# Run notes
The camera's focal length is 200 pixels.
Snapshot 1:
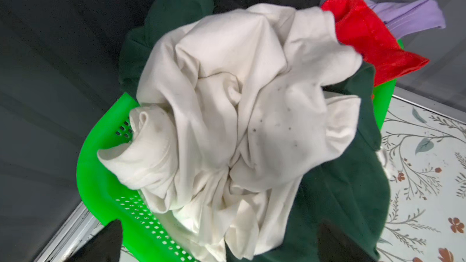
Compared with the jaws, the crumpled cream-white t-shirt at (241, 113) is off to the right.
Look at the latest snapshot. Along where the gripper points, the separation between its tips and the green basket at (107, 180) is 10.0 centimetres.
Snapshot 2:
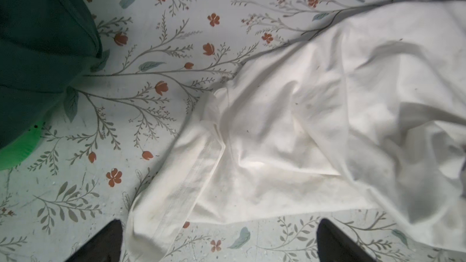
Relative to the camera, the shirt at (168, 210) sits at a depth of 20.4 centimetres.
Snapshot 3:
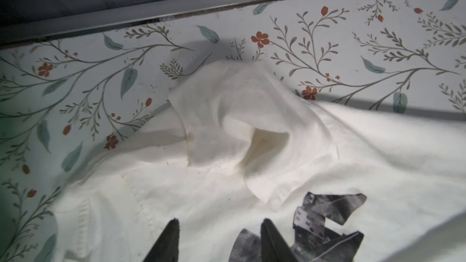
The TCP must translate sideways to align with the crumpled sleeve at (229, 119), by 1.0 centimetres to the right.
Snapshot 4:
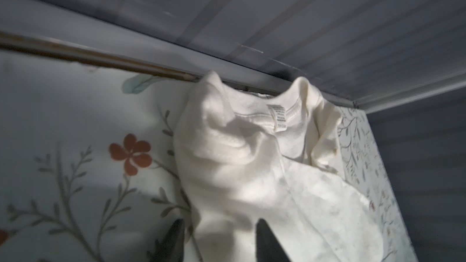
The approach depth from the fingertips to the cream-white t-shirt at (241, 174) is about 2.7 centimetres.
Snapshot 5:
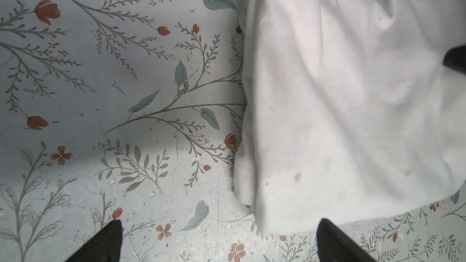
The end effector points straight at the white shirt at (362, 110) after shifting 15.3 centimetres to the right and 0.3 centimetres up.
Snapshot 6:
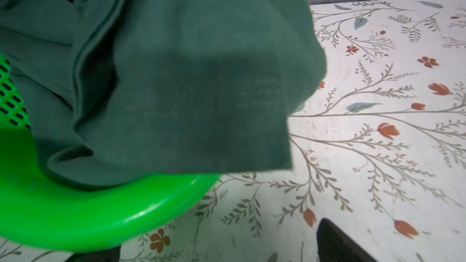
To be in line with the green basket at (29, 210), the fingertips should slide 6.2 centimetres to the left.
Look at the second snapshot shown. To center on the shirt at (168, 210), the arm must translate left.
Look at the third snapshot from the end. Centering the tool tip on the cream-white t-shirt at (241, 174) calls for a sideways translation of 1.4 centimetres to the right.
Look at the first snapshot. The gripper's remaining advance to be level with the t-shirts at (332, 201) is 4.4 centimetres.
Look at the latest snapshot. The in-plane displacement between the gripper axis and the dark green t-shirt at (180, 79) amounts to 1.1 centimetres to the left and 7.0 centimetres up.
